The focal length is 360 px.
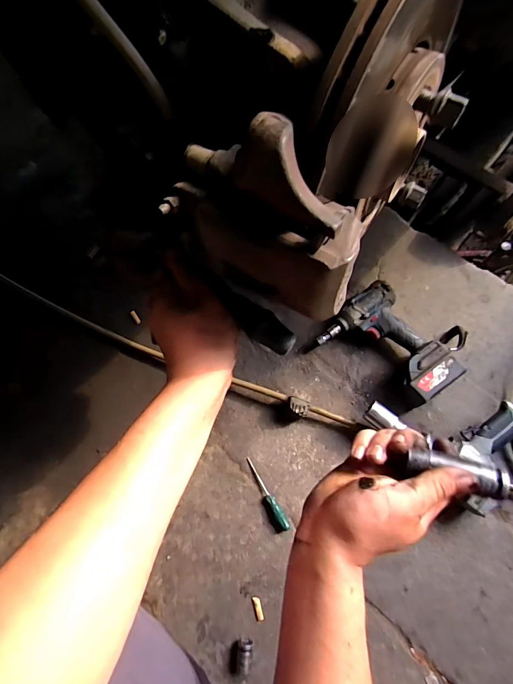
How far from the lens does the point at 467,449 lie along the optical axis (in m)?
0.617

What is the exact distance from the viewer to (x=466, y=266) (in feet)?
2.531

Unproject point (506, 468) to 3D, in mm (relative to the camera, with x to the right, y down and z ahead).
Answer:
(474, 241, 676)

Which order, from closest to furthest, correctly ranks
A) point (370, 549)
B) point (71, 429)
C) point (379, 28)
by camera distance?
point (379, 28) → point (370, 549) → point (71, 429)

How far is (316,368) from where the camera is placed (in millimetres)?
708

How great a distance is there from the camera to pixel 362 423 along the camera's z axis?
0.652 meters

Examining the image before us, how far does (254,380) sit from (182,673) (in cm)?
44.8

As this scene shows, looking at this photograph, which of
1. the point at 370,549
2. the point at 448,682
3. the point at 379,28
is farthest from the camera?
the point at 448,682

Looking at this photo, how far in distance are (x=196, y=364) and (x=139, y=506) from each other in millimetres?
113

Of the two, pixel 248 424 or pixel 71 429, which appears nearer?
pixel 248 424

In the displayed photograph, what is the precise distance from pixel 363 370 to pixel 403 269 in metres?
0.243

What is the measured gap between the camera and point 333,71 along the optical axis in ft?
0.612

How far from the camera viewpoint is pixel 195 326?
29.3 cm

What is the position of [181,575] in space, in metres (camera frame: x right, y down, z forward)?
(-0.128, 0.402, 0.613)

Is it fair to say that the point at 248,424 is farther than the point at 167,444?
Yes

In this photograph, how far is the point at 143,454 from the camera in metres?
0.268

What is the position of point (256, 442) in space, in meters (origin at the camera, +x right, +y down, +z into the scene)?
(-0.001, 0.189, 0.670)

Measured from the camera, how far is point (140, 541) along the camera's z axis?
25.5 cm

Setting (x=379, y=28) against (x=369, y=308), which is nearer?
(x=379, y=28)

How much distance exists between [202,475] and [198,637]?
0.252 metres

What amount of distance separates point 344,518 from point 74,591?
194mm

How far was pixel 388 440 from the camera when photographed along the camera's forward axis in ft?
1.081

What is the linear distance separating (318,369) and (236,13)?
22.31 inches
